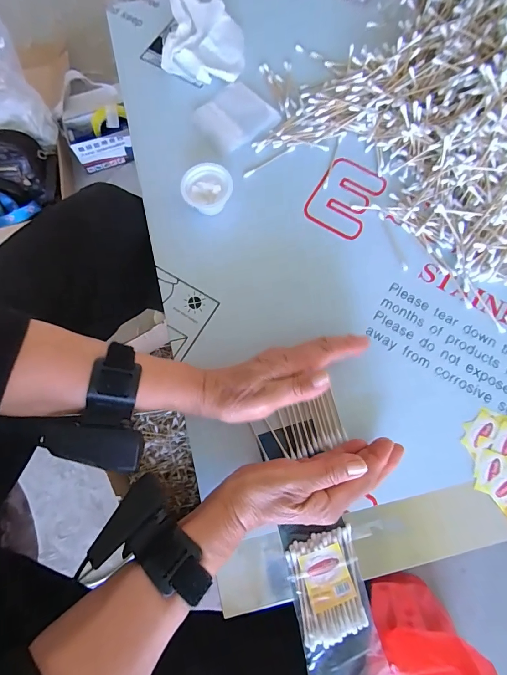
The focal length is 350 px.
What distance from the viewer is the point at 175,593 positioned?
240 millimetres

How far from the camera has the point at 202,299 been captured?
378mm

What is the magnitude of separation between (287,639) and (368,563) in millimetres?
107

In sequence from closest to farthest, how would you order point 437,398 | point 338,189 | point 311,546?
point 311,546, point 437,398, point 338,189

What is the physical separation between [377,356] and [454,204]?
18.8 cm

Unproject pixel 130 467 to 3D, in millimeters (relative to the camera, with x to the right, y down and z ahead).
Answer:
(-94, 99, 266)

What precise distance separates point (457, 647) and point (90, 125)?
3.953 ft

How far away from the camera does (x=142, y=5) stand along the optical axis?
46.9 centimetres

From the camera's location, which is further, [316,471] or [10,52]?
[10,52]

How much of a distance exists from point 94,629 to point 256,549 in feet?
0.490

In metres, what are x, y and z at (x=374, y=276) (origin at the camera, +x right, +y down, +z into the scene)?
(0.132, -0.067, 0.382)

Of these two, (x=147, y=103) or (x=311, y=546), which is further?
(x=147, y=103)

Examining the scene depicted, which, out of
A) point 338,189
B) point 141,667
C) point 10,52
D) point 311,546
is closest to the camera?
point 141,667

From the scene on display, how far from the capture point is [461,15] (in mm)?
377

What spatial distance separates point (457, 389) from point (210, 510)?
26.8cm

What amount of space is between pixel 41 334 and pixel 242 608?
0.292 metres

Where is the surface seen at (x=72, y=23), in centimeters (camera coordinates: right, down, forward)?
(-55.1, -95.6, 106.7)

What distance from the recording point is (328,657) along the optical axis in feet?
0.948

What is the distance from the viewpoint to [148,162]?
42.6 centimetres

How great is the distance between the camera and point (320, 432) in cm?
34.5

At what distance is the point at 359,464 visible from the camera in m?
0.269

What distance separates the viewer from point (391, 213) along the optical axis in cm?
39.4

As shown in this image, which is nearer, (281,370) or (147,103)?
(281,370)
